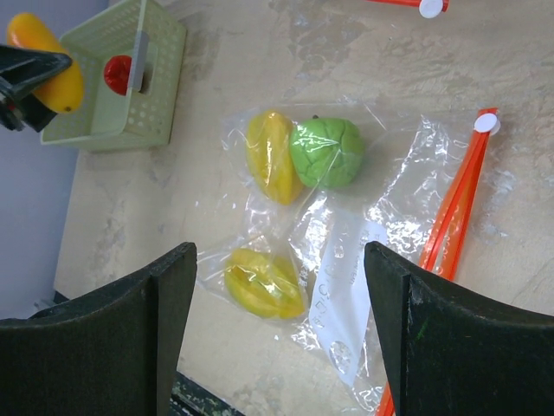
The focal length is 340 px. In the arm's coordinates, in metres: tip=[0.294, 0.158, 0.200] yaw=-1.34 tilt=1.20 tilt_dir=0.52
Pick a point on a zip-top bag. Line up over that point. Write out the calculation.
Zip-top bag: pixel (346, 286)
Spot straight below the gripper: (409, 266)
Gap right in the image ~ -0.038 m
Gap up in the image ~ -0.017 m
Image right, in the arm's axes = (cos(yaw), sin(yaw)) = (cos(-1.34), sin(-1.34)) = (0.229, -0.973)
Image up, in the arm's axes = (-sin(yaw), cos(yaw)) = (0.973, 0.229)
Move = gap right * image right + gap up * image up = -0.038 * (0.229, -0.973) + (-0.017) * (0.973, 0.229) = (-0.025, 0.033) m
Target = tip + move = (0.294, 0.158) + (-0.025, 0.033) = (0.269, 0.191) m
Distance to move = sqrt((-0.025)**2 + 0.033**2) = 0.041 m
Already lined up (within 0.02 m)? 0.041 >= 0.02, so no
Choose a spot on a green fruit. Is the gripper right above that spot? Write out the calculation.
Green fruit: pixel (326, 152)
Spot straight below the gripper: (409, 266)
Gap right in the image ~ -0.042 m
Gap up in the image ~ 0.093 m
Image right, in the arm's axes = (cos(yaw), sin(yaw)) = (cos(-1.34), sin(-1.34)) = (0.229, -0.973)
Image up, in the arm's axes = (-sin(yaw), cos(yaw)) = (0.973, 0.229)
Move = gap right * image right + gap up * image up = -0.042 * (0.229, -0.973) + 0.093 * (0.973, 0.229) = (0.081, 0.062) m
Target = tip + move = (0.294, 0.158) + (0.081, 0.062) = (0.375, 0.220) m
Distance to move = sqrt(0.081**2 + 0.062**2) = 0.102 m
Lined up (within 0.02 m)? 0.102 >= 0.02, so no
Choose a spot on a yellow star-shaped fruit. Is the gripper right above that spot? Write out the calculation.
Yellow star-shaped fruit: pixel (262, 282)
Spot straight below the gripper: (409, 266)
Gap right in the image ~ -0.126 m
Gap up in the image ~ -0.013 m
Image right, in the arm's axes = (cos(yaw), sin(yaw)) = (cos(-1.34), sin(-1.34)) = (0.229, -0.973)
Image up, in the arm's axes = (-sin(yaw), cos(yaw)) = (0.973, 0.229)
Move = gap right * image right + gap up * image up = -0.126 * (0.229, -0.973) + (-0.013) * (0.973, 0.229) = (-0.042, 0.120) m
Target = tip + move = (0.294, 0.158) + (-0.042, 0.120) = (0.252, 0.278) m
Distance to move = sqrt((-0.042)**2 + 0.120**2) = 0.127 m
Lined up (within 0.02 m)? 0.127 >= 0.02, so no
